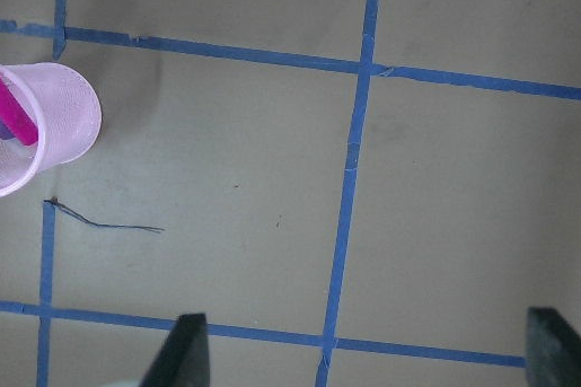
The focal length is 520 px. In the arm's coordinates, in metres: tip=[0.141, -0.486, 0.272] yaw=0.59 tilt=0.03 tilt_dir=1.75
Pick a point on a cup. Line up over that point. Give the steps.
Cup: at (58, 126)
Going straight down, the gripper lands at: (336, 174)
Error right in the image ≈ -0.187 m
Error up in the image ≈ 0.050 m
Image right, in the arm's axes = (cos(yaw), sin(yaw)) = (cos(0.59), sin(0.59)) = (0.831, 0.556)
Image up, in the arm's axes = (-sin(yaw), cos(yaw)) = (-0.556, 0.831)
Move = error right × image right + error up × image up = -0.187 × (0.831, 0.556) + 0.050 × (-0.556, 0.831) = (-0.183, -0.062) m
Target = tip + move = (0.141, -0.486) + (-0.183, -0.062) = (-0.042, -0.548) m
Distance to move = √((-0.183)² + (-0.062)²) = 0.193 m
Lined up before the move (within 0.02 m)? 0.193 ≥ 0.02, so no
